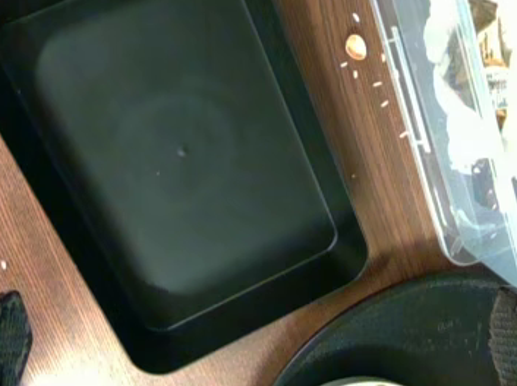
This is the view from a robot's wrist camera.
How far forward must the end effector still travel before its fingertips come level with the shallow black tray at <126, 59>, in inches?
Approximately 9.9 in
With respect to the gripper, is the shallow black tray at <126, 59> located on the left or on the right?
Left
